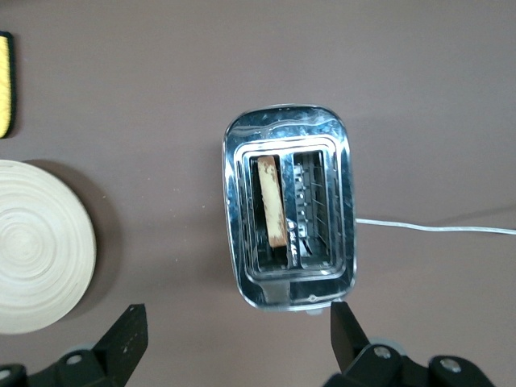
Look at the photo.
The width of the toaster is 153mm.
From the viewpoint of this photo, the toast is 366mm away.
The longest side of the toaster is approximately 248mm.
